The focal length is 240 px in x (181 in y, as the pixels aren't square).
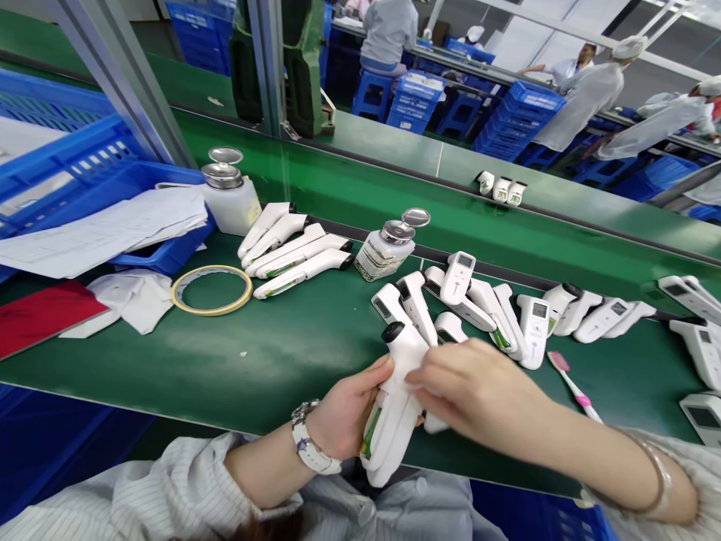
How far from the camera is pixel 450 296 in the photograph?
12.37 inches

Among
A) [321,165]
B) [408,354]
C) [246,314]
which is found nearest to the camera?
[408,354]

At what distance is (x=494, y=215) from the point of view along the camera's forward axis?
608 millimetres

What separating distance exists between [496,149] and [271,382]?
3038mm

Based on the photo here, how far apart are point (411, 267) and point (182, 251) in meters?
0.33

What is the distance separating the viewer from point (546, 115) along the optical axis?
1850 mm

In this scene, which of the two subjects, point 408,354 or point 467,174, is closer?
point 408,354

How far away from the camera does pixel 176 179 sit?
0.37 metres

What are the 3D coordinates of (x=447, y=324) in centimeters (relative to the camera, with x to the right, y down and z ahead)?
(11.8, 9.6, 31.0)

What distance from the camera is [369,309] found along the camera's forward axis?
1.118 ft

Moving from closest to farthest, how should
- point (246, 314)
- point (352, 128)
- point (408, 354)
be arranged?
point (408, 354) < point (246, 314) < point (352, 128)

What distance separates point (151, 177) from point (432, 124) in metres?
3.35

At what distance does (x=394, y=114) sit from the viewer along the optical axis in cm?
214.3

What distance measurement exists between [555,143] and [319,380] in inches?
132.40

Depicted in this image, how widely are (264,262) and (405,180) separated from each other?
509 millimetres

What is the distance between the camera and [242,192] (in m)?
0.30

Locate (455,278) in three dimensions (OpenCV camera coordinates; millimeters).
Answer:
(140, 15, 340)

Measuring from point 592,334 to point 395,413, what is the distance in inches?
15.42

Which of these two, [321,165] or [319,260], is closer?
[319,260]

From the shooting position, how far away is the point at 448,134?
269.8 cm

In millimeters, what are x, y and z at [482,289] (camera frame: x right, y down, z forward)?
(192, 40, 361)

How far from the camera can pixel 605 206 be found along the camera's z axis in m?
1.03

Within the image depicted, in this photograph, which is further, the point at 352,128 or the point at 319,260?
the point at 352,128
